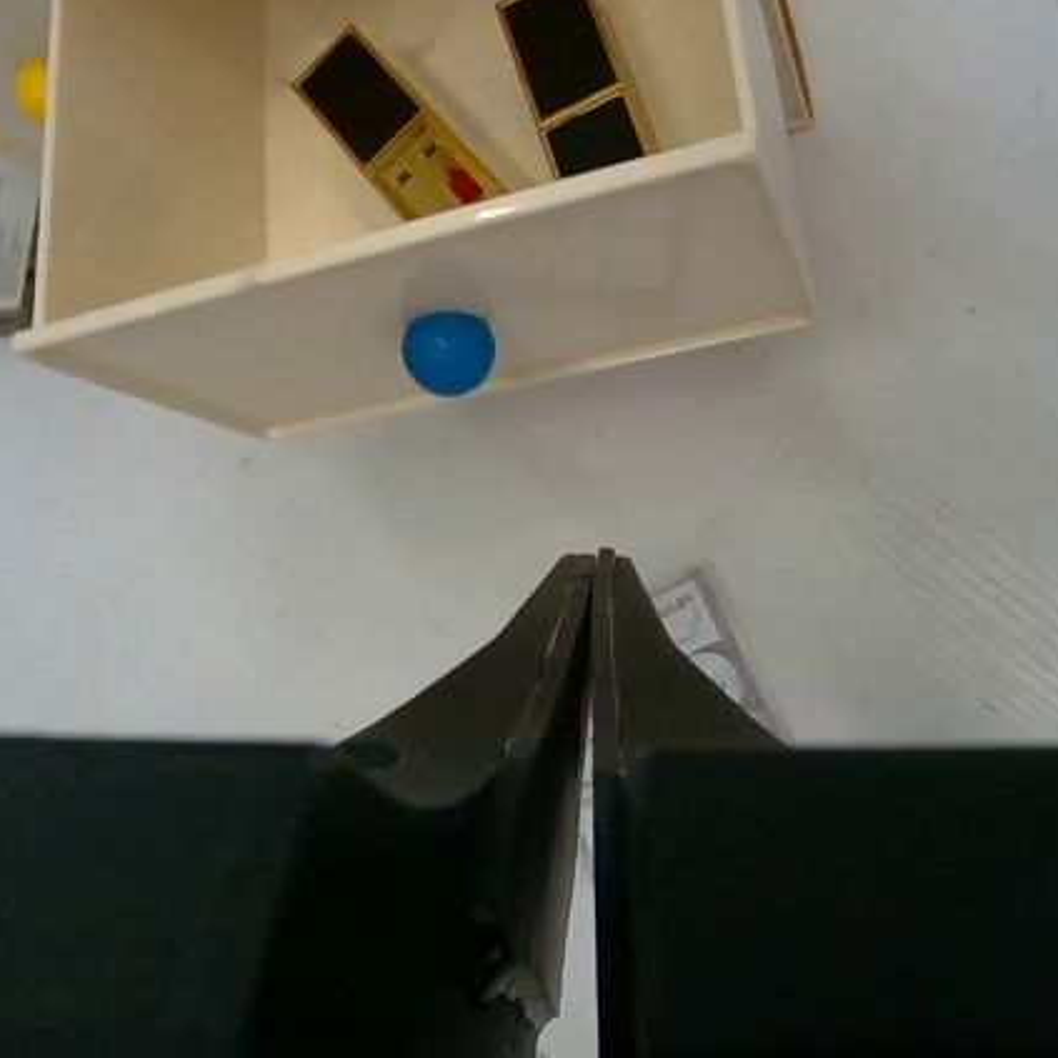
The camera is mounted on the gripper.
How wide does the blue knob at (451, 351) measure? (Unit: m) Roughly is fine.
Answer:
0.02 metres wide.
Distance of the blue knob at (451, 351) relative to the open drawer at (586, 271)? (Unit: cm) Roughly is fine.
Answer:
Approximately 3 centimetres.
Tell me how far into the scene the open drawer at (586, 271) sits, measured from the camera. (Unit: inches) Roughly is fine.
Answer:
It's roughly 7 inches from the lens.
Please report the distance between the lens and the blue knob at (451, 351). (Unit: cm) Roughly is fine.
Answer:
The blue knob at (451, 351) sits about 20 centimetres away.
